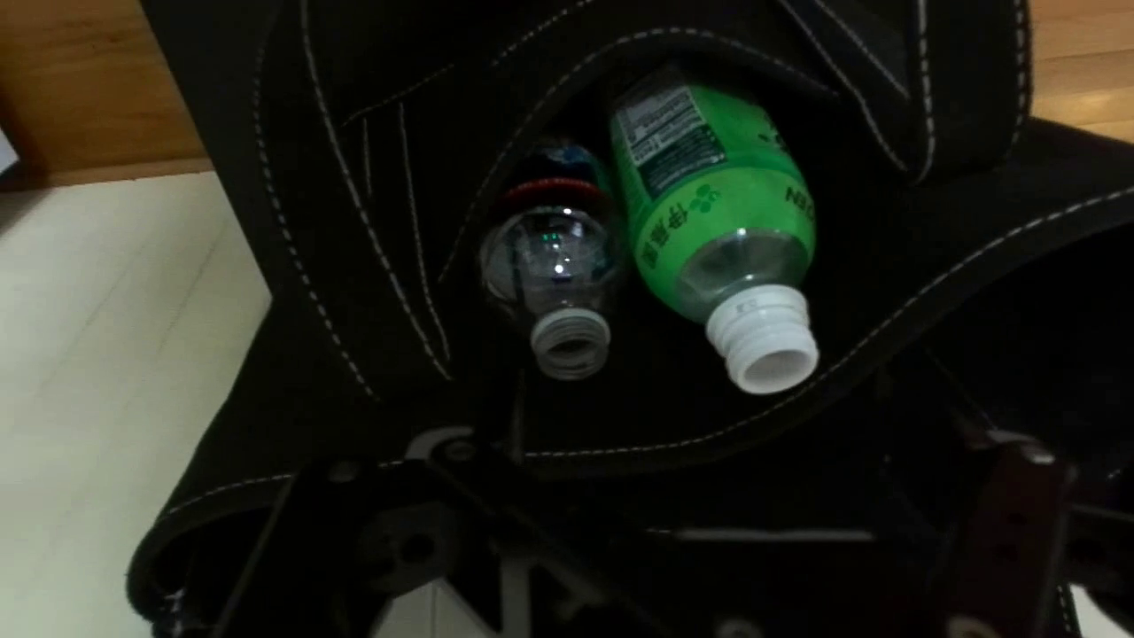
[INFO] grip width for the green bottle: 6.1 cm
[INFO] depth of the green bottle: 21.0 cm
